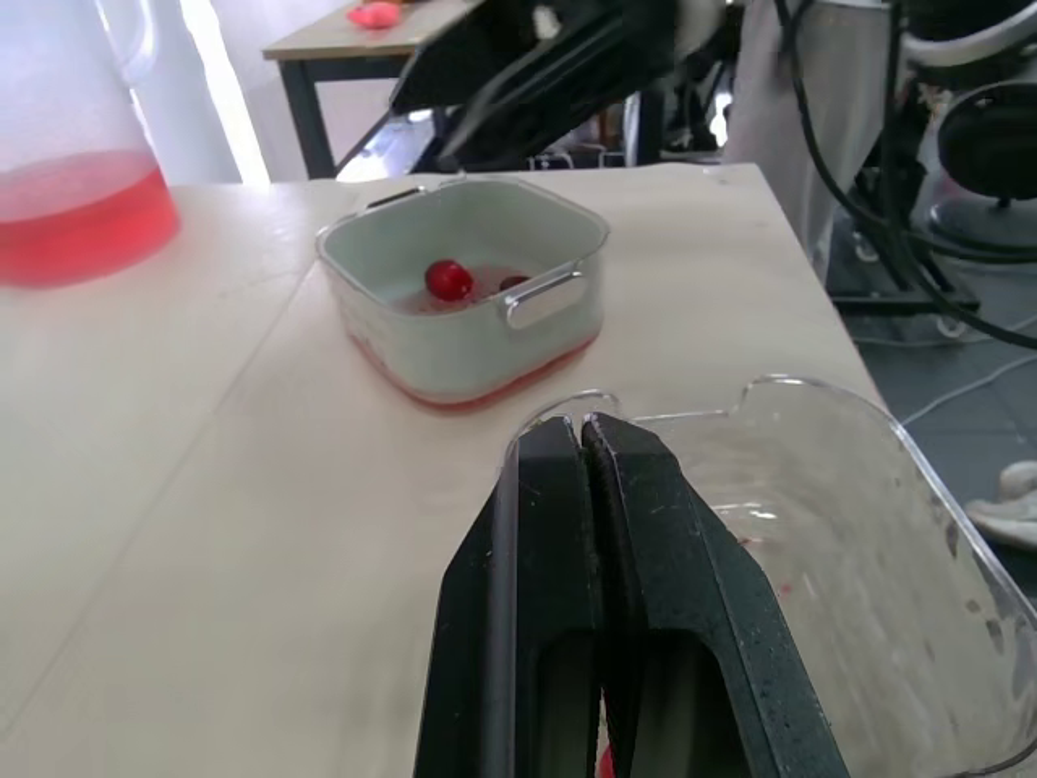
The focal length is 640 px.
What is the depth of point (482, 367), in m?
0.339
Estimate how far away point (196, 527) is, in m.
0.315
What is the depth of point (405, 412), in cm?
36.8
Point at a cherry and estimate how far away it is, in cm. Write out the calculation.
Location: (448, 282)
Edge pixels: (431, 265), (463, 297)
Span in pixels = sqrt((463 - 431)**2 + (297 - 265)**2) = 45 px
Physical span ~ 3.0 cm
Distance from the camera = focal length * physical span / span in pixels = 640 * 3.0 / 45 = 42.7 cm
